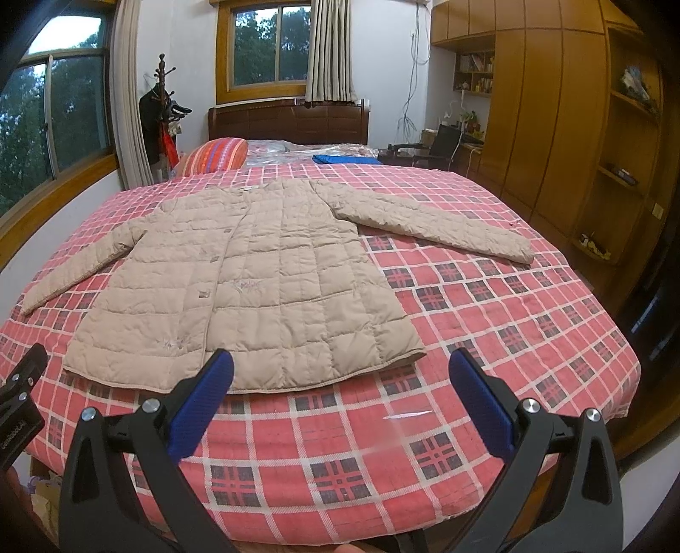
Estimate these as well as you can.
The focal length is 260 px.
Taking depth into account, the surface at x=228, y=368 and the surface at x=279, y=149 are 103.9 inches apart.
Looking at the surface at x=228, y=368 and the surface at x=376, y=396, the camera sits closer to the surface at x=228, y=368.
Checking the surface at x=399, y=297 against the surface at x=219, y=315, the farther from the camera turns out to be the surface at x=399, y=297.
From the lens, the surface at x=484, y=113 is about 90.4 inches away.
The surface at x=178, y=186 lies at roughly 29.4 inches from the camera.
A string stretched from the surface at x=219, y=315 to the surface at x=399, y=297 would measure 9.1 inches.
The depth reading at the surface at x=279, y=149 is 90.7 inches.
